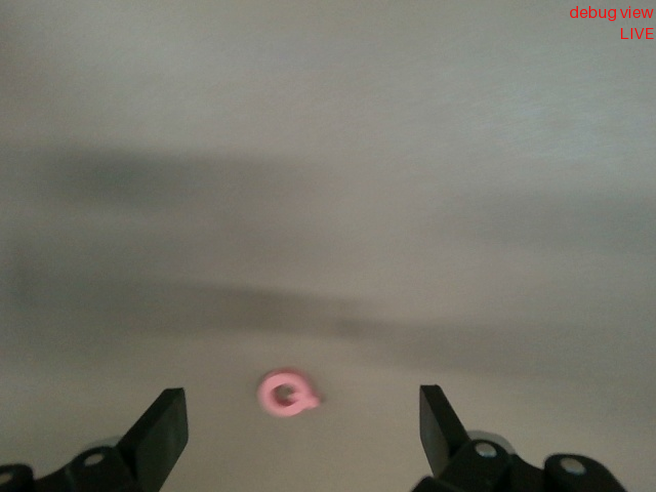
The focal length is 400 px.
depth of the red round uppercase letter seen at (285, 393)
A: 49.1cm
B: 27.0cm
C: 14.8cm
B
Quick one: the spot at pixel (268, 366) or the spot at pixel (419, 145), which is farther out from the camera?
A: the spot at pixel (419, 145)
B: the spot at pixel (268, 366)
B
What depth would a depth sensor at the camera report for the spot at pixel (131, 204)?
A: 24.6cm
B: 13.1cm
A
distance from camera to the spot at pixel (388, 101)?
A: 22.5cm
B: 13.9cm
A
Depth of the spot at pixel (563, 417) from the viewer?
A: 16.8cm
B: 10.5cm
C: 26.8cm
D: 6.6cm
C
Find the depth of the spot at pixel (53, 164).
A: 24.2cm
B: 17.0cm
A
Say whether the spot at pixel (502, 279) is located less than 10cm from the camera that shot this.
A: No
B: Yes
A
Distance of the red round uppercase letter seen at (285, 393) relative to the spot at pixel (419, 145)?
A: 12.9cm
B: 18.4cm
B
